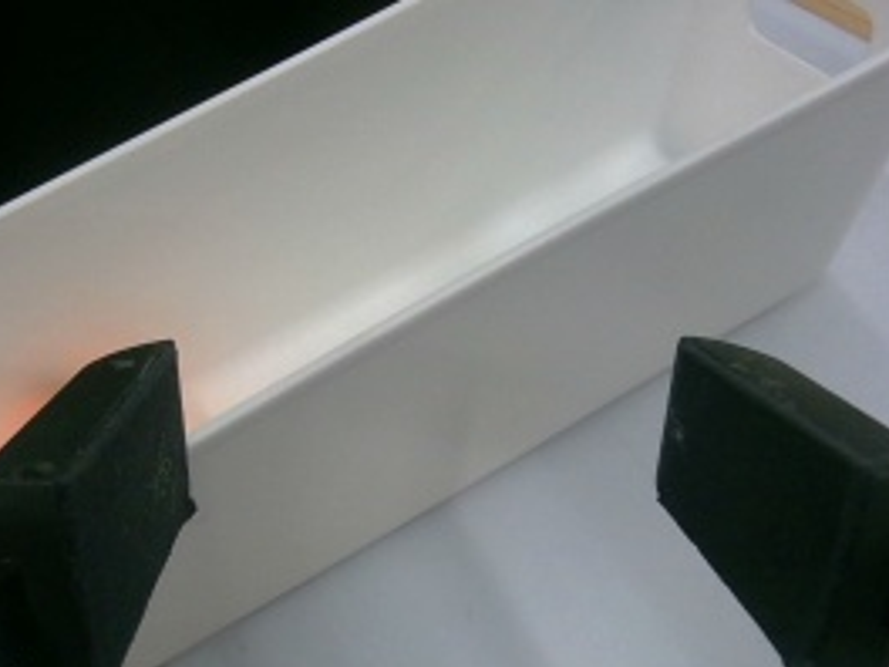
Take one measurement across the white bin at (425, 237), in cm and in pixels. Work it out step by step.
Physical span ≈ 12.6 cm
Edges: (279, 67), (488, 471)
Span in pixels = sqrt((488 - 279)^2 + (471 - 67)^2) = 455 px
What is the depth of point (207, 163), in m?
0.206
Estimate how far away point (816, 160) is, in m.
0.170
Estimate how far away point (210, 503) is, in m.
0.157
